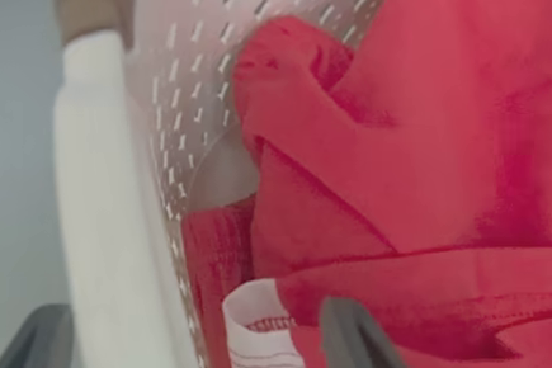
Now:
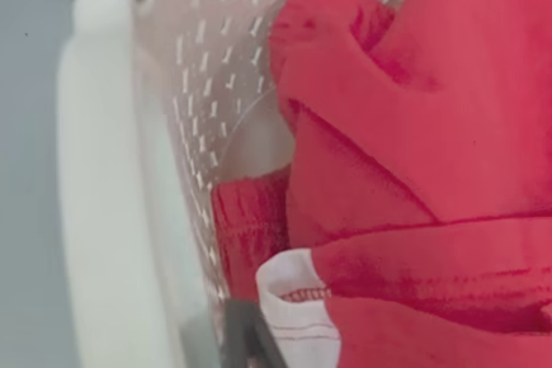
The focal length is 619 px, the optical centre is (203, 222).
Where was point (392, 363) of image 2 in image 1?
out of view
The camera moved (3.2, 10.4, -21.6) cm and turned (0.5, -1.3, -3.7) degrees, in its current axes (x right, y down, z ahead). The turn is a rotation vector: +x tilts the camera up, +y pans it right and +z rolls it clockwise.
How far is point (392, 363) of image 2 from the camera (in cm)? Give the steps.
Same point in image 1: out of view, so can't triangulate
Estimated depth: about 15.0 cm
